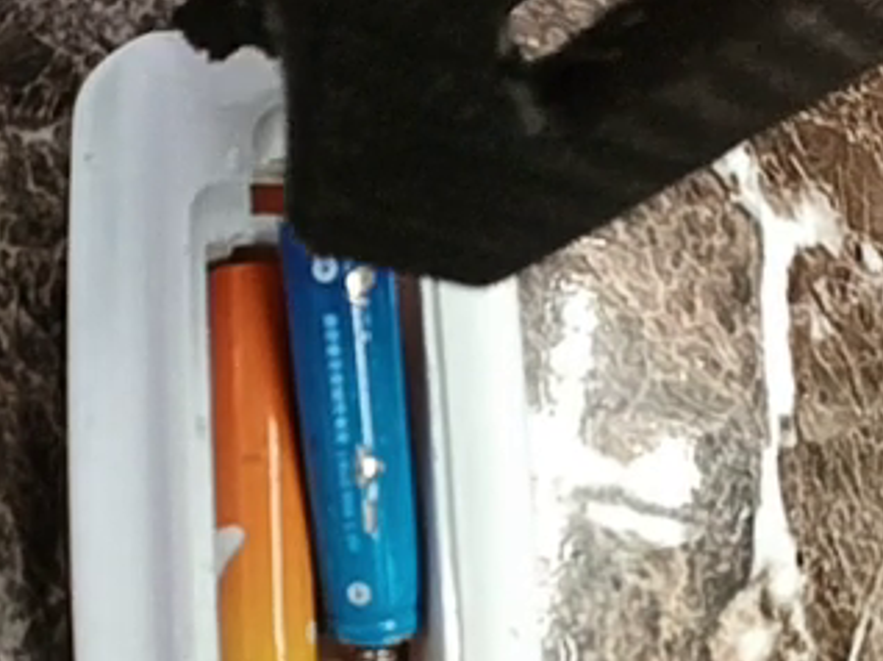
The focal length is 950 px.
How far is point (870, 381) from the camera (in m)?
0.13
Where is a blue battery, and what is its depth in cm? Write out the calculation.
Position in the image: (342, 306)
Opposite edges: (303, 442), (408, 431)
Size in pixels = √((408 − 303)² + (442 − 431)²) = 106 px
Real size ≈ 1.0 cm
Distance from the camera = focal length × real size / size in pixels = 950 × 1.0 / 106 = 9.0 cm
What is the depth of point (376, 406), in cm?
9.0
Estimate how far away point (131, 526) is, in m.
0.09
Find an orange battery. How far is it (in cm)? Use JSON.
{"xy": [262, 592], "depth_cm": 8.8}
